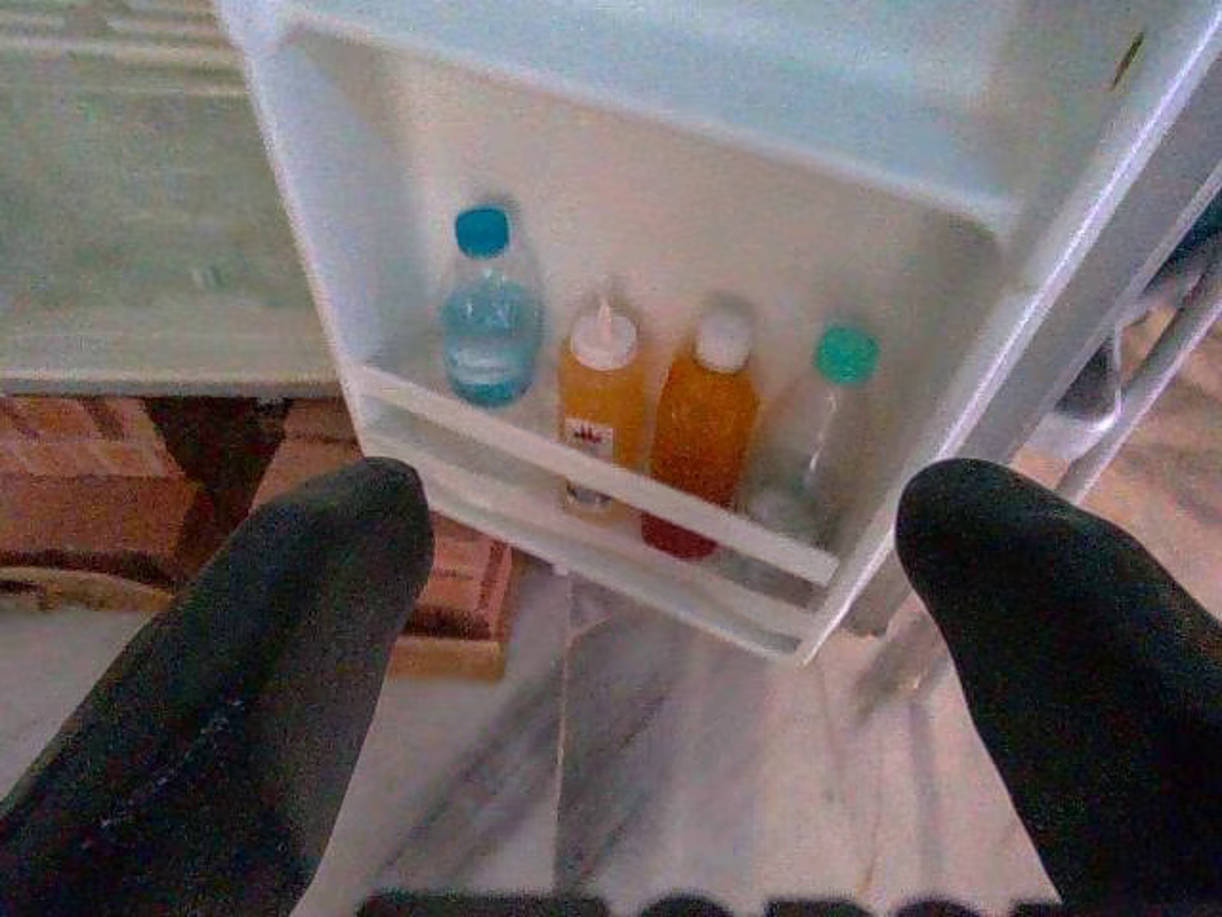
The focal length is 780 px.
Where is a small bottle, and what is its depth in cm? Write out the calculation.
Pixel: (493, 304)
Edge pixels: (491, 207), (491, 405)
Span in pixels = 405 - 207 = 198 px
True span ~ 11.5 cm
Depth = focal length * true span / span in pixels = 780 * 11.5 / 198 = 45.3 cm
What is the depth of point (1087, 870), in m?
0.069
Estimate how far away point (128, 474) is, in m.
0.811
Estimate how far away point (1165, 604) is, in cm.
6.7
